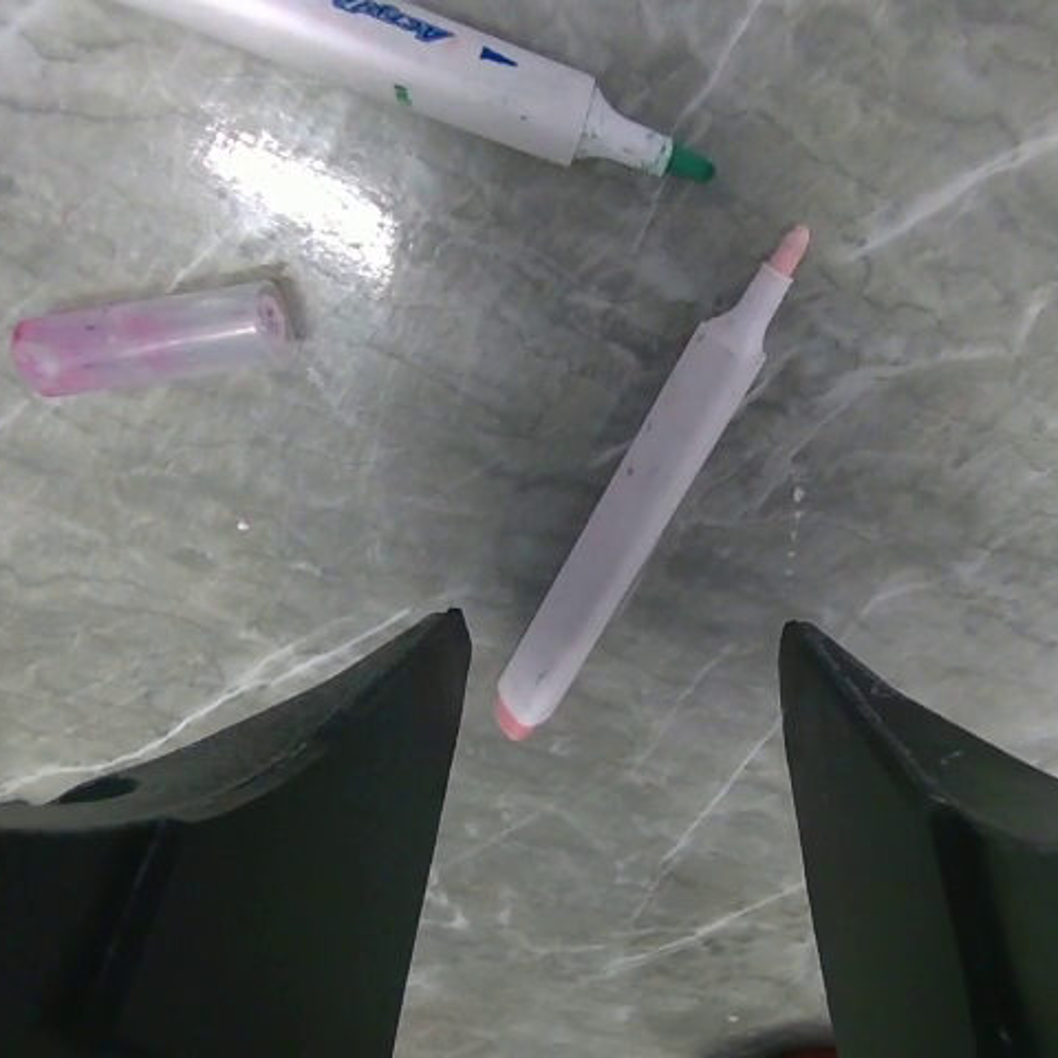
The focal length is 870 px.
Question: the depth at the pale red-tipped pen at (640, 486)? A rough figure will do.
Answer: 16 centimetres

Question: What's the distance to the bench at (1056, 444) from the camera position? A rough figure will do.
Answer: 16 centimetres

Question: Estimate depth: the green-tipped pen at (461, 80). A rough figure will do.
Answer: 12 centimetres

